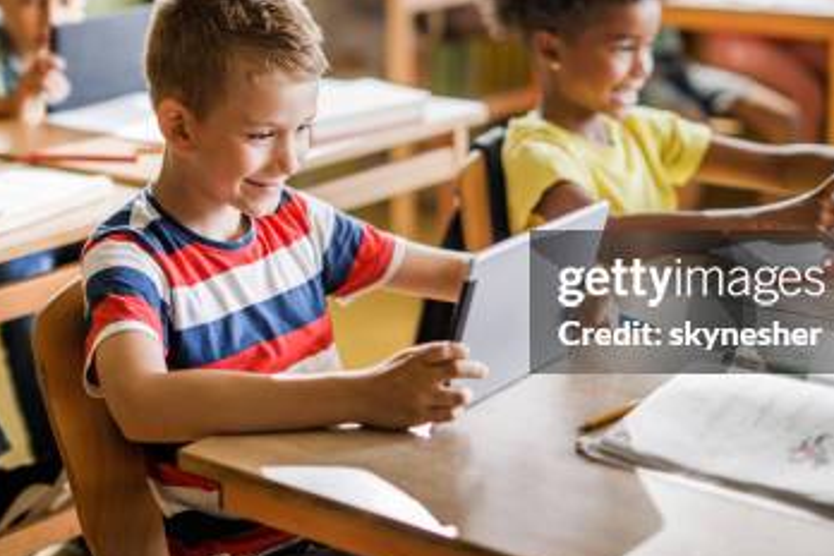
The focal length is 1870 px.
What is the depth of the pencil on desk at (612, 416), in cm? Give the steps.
Edges: (577, 429), (639, 404)
True span ~ 5.7 cm
Span in the image = sqrt((639 - 577)**2 + (429 - 404)**2) = 67 px
Depth = focal length * true span / span in the image = 1870 * 5.7 / 67 = 159.1 cm
